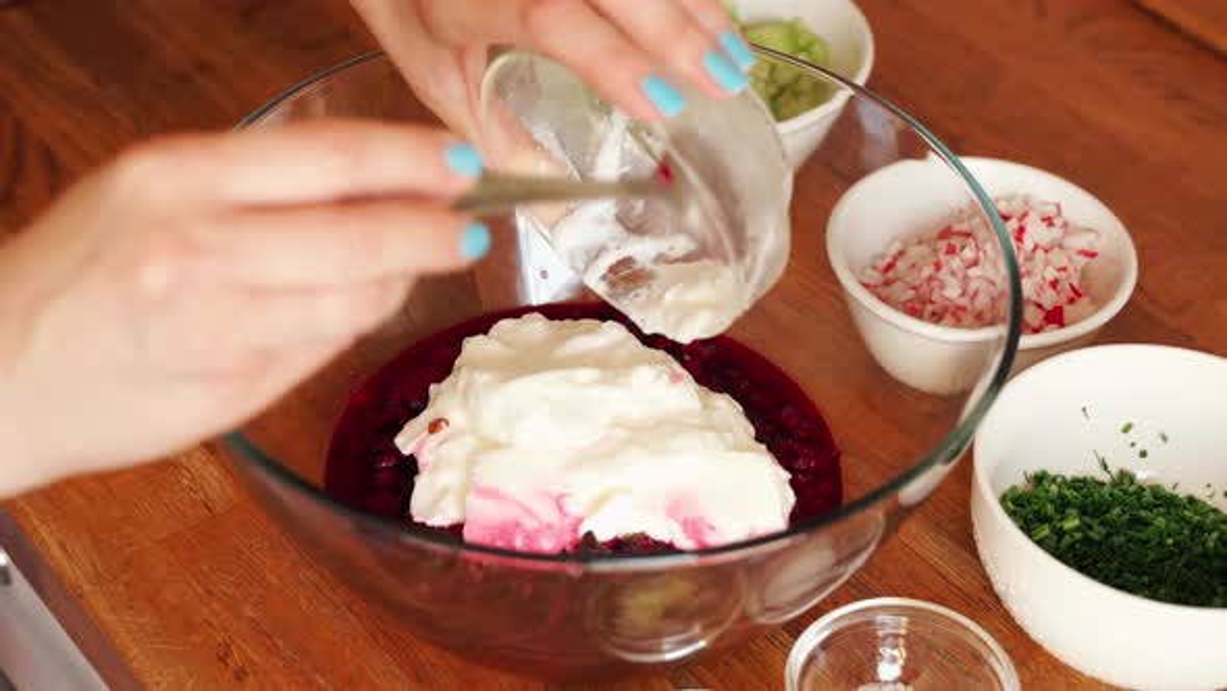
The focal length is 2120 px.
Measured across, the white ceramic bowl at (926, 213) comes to 11.0 centimeters.
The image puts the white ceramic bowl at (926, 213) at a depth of 77.3 centimeters.
